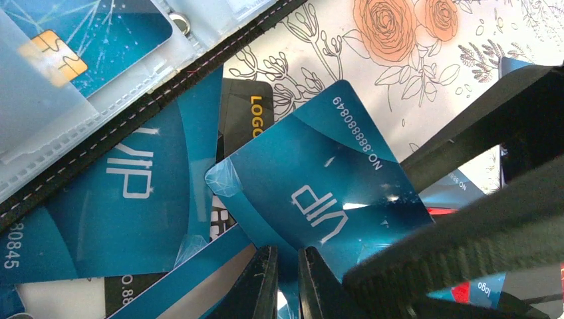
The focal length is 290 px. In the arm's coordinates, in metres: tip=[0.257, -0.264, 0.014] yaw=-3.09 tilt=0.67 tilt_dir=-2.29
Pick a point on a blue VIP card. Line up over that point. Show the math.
Blue VIP card: pixel (110, 30)
Going straight down, the gripper lands at: (285, 260)
Gap right in the image ~ -0.051 m
Gap up in the image ~ 0.068 m
Image right, in the arm's axes = (cos(yaw), sin(yaw)) = (cos(-3.09), sin(-3.09)) = (-0.999, -0.052)
Image up, in the arm's axes = (-sin(yaw), cos(yaw)) = (0.052, -0.999)
Move = gap right * image right + gap up * image up = -0.051 * (-0.999, -0.052) + 0.068 * (0.052, -0.999) = (0.054, -0.065) m
Target = tip + move = (0.257, -0.264) + (0.054, -0.065) = (0.311, -0.329) m
Distance to move = sqrt(0.054**2 + (-0.065)**2) = 0.085 m
Lined up before the move (within 0.02 m)? 0.085 >= 0.02, so no
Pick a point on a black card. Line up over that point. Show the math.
Black card: pixel (247, 106)
Going straight down, the gripper lands at: (285, 260)
Gap right in the image ~ -0.010 m
Gap up in the image ~ 0.054 m
Image right, in the arm's axes = (cos(yaw), sin(yaw)) = (cos(-3.09), sin(-3.09)) = (-0.999, -0.052)
Image up, in the arm's axes = (-sin(yaw), cos(yaw)) = (0.052, -0.999)
Move = gap right * image right + gap up * image up = -0.010 * (-0.999, -0.052) + 0.054 * (0.052, -0.999) = (0.013, -0.053) m
Target = tip + move = (0.257, -0.264) + (0.013, -0.053) = (0.270, -0.317) m
Distance to move = sqrt(0.013**2 + (-0.053)**2) = 0.055 m
Lined up before the move (within 0.02 m)? 0.055 >= 0.02, so no
